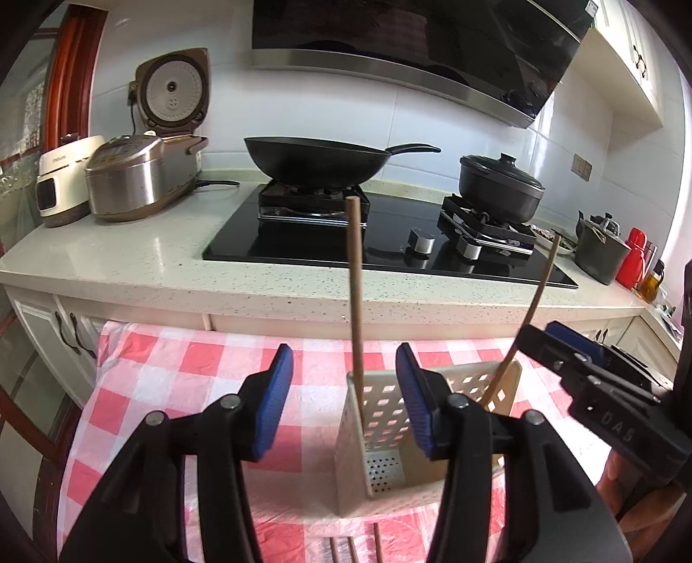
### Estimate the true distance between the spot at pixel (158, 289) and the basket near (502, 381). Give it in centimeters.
Approximately 40.2 cm.

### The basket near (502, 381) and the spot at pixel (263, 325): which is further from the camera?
The more distant is the spot at pixel (263, 325).

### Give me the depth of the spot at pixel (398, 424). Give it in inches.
Close to 8.4 in.

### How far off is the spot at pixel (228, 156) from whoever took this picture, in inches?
Close to 28.8 in.

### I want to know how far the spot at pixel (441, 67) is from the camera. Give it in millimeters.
The spot at pixel (441, 67) sits about 526 mm away.

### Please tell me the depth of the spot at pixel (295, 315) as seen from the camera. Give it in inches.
Maybe 13.0 in.

